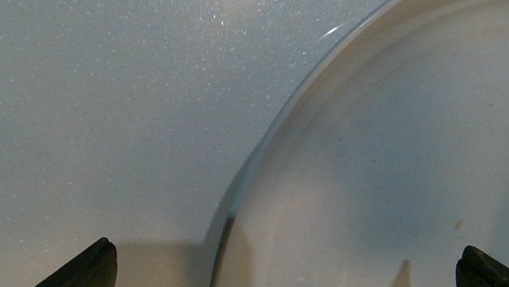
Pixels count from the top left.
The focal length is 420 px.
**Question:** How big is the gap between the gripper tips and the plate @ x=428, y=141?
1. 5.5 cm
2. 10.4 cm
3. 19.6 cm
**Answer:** 1. 5.5 cm

